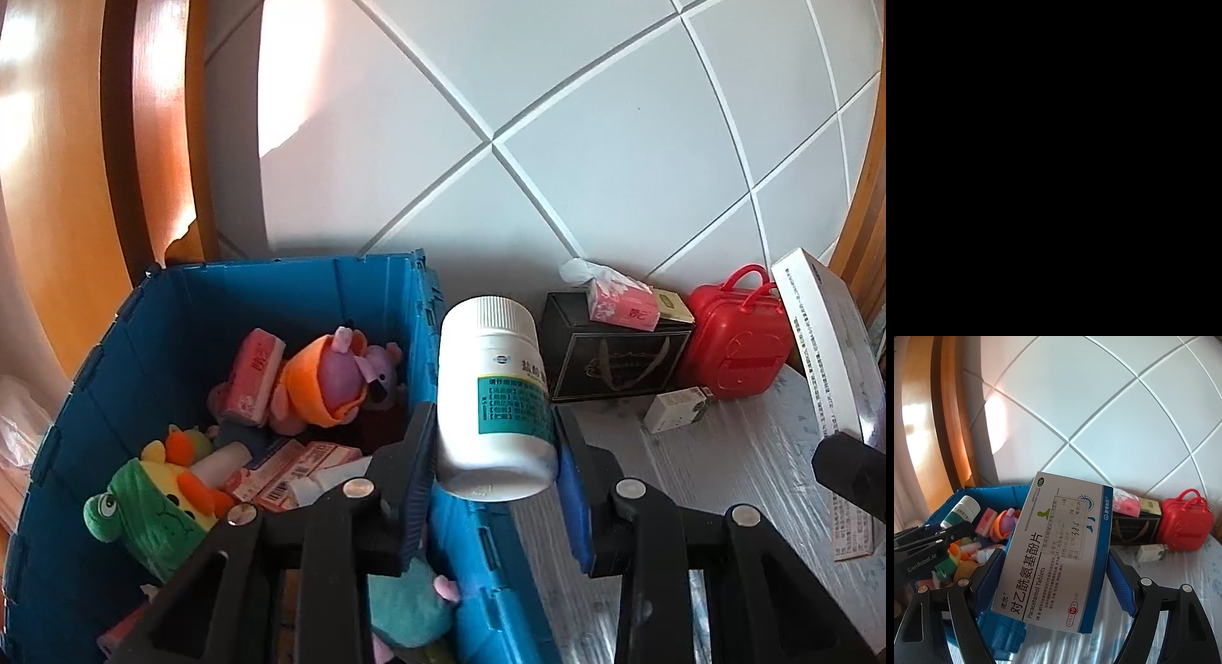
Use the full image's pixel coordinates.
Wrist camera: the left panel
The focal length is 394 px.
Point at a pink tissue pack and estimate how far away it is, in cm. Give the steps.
Pixel: (623, 301)
Edge pixels: (600, 322), (616, 270)
Apparent size = √((616 - 600)² + (322 - 270)²) = 54 px
Physical size ≈ 9.3 cm
Depth = focal length · physical size / apparent size = 394 · 9.3 / 54 = 67.9 cm
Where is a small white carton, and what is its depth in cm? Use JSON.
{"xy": [674, 410], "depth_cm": 66.1}
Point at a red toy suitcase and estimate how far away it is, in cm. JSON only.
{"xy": [739, 343], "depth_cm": 66.1}
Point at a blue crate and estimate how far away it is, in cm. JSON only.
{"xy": [172, 291], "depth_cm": 42.2}
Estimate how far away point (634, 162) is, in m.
0.63
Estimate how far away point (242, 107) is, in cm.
43.2
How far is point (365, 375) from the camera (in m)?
0.45
